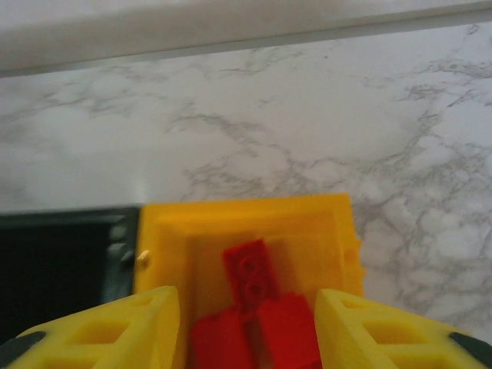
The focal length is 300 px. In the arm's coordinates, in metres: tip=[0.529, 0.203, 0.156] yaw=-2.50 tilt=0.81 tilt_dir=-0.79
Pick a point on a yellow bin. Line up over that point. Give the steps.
Yellow bin: at (306, 231)
Where the gripper would land: (273, 303)
Gap right in the picture ~ 0.024 m
Gap up in the picture ~ 0.051 m
Picture right, in the arm's axes = (cos(yaw), sin(yaw)) = (cos(-2.50), sin(-2.50)) = (-0.801, -0.598)
Picture up, in the arm's axes = (-sin(yaw), cos(yaw)) = (0.598, -0.801)
Move = gap right * picture right + gap up * picture up = 0.024 * (-0.801, -0.598) + 0.051 * (0.598, -0.801) = (0.011, -0.055) m
Goal = tip + move = (0.529, 0.203) + (0.011, -0.055) = (0.540, 0.148) m
Distance to move = sqrt(0.011**2 + (-0.055)**2) = 0.056 m
Already lined up (within 0.02 m)? 0.056 >= 0.02, so no
